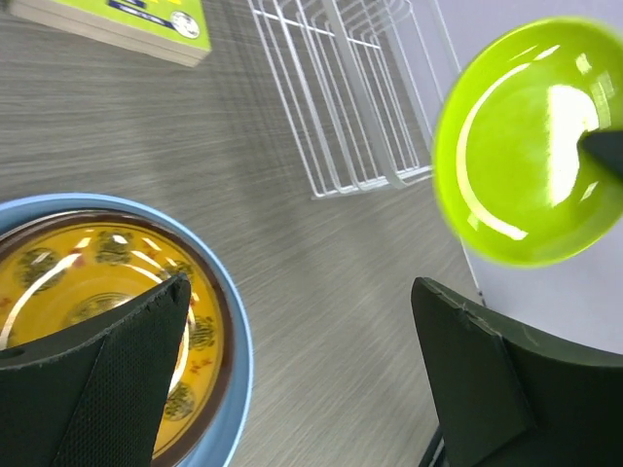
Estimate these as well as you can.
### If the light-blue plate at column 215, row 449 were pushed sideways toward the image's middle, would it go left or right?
right

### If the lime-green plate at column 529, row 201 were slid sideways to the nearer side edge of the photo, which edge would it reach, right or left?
right

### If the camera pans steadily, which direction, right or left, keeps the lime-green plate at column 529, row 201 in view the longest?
right

